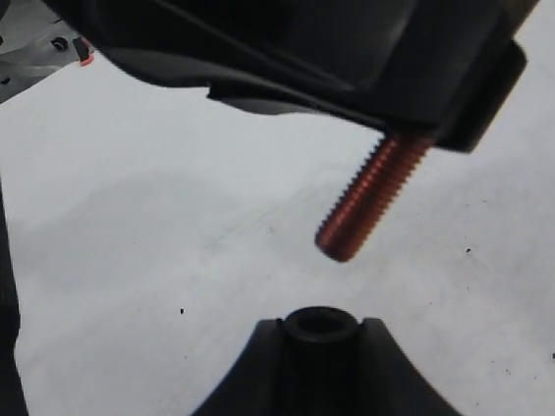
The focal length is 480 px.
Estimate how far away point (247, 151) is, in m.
0.422
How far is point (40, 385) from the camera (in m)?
0.340
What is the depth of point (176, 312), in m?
0.344
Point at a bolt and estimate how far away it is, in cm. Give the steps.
Pixel: (385, 172)
Edges: (327, 255), (411, 134)
Apparent size = √((411 - 327)² + (255 - 134)²) = 147 px
Actual size ≈ 2.5 cm
Depth = focal length · actual size / apparent size = 480 · 2.5 / 147 = 8.2 cm
